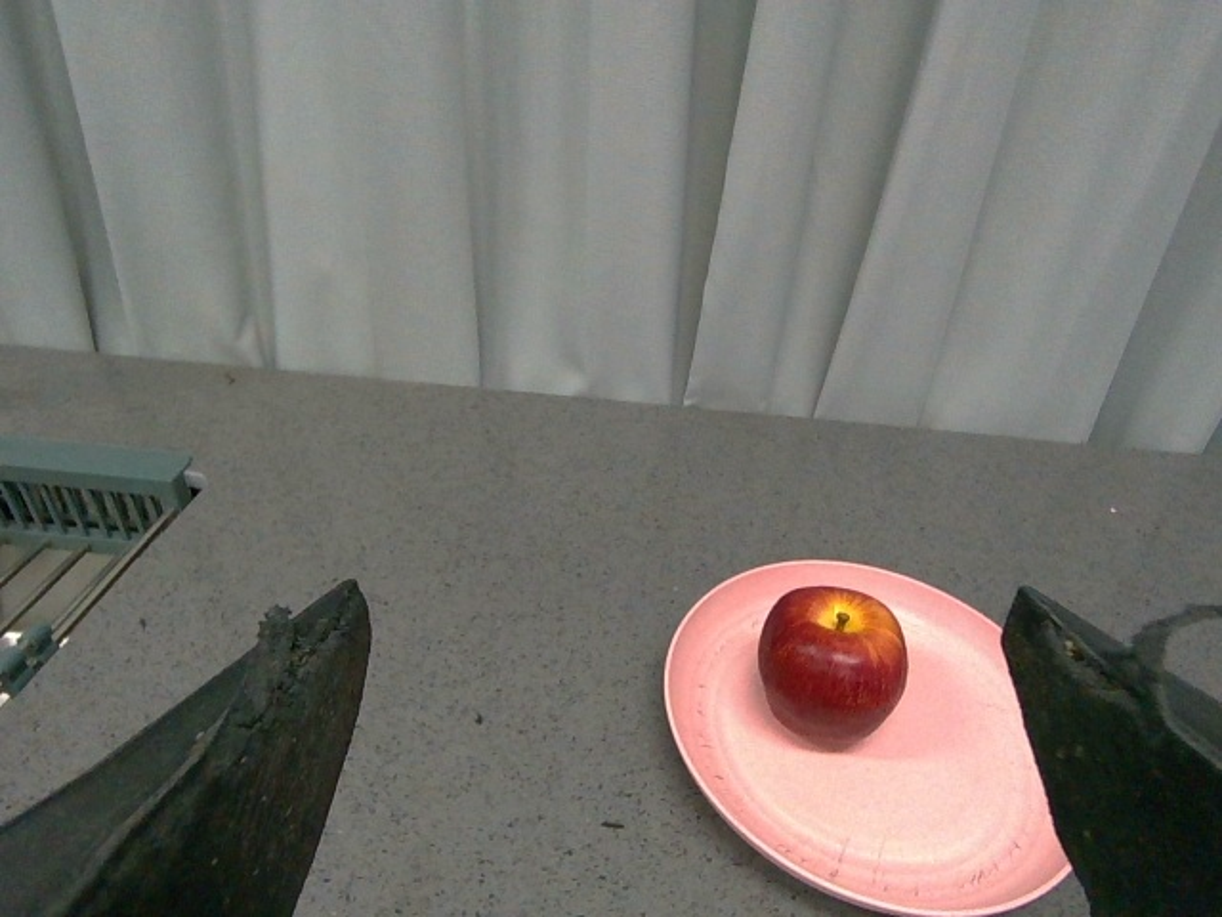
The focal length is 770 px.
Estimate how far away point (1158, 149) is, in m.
0.59
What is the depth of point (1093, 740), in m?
0.08
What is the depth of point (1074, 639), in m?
0.09
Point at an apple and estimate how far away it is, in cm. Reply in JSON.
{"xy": [833, 650], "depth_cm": 38.2}
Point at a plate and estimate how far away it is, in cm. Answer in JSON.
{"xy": [927, 820], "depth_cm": 38.2}
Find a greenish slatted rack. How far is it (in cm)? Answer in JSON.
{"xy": [83, 505], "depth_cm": 60.6}
